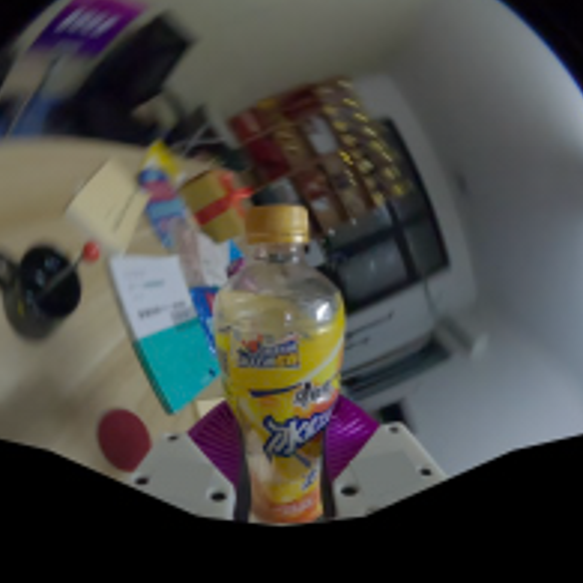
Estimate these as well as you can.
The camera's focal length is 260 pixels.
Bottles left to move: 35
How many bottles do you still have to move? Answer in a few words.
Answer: 35 bottles left
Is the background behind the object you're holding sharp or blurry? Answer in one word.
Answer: Blurry
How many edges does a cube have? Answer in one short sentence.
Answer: A cube has twelve edges.
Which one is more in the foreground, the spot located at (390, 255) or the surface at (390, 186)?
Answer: The surface at (390, 186), it seems.
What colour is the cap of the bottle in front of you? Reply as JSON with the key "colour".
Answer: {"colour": "orange"}
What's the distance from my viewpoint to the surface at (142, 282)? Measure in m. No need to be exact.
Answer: 0.4 metres.
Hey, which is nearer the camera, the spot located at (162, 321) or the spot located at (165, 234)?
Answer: It looks like the spot located at (162, 321) is nearer.
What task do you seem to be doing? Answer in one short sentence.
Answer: I seem to be holding a drink bottle in my gripper, perhaps to move it.
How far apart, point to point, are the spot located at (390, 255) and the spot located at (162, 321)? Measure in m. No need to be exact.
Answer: The distance is about 3.6 metres.
